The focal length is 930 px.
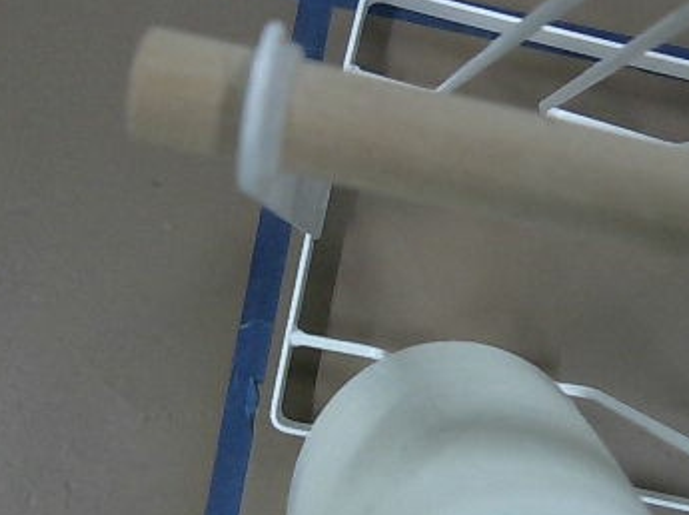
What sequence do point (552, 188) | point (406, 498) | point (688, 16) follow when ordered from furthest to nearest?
point (688, 16)
point (406, 498)
point (552, 188)

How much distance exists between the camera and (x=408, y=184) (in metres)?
0.107

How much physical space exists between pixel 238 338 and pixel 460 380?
0.337 feet

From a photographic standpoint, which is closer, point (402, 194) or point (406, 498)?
point (402, 194)

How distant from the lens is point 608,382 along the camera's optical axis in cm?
27.2

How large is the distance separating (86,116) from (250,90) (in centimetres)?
18.6

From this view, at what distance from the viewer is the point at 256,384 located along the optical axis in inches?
10.86

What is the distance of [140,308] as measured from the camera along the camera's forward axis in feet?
0.908

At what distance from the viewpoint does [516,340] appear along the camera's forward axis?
273mm

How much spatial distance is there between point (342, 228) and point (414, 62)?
5.3 centimetres

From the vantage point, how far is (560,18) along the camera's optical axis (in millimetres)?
273

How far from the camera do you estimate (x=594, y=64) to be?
27.1 cm

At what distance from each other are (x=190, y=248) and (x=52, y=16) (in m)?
0.076

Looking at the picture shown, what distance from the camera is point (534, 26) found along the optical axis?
10.58 inches

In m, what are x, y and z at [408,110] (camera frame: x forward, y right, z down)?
(0.105, 0.007, -0.017)

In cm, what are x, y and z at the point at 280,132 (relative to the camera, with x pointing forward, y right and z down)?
(10.5, -0.7, -1.4)

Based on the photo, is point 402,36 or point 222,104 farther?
point 402,36

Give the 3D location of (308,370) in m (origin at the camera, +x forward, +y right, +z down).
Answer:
(0.276, -0.011, 0.033)

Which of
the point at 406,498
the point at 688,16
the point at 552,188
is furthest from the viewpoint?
the point at 688,16

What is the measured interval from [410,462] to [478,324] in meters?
0.132

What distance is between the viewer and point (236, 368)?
0.905 ft

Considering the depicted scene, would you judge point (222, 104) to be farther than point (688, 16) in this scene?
No

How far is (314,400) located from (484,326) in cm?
5.5
